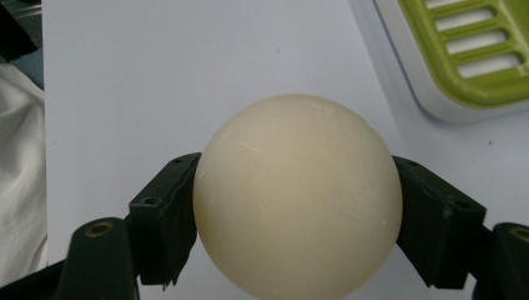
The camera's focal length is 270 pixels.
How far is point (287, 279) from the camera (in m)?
0.063
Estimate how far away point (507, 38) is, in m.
0.161
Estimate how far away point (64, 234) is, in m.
0.155
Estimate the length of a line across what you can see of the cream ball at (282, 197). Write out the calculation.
Actual size ≈ 5.4 cm
Edges: (194, 197), (401, 197)
Size in the image = 401 - 194 = 207 px
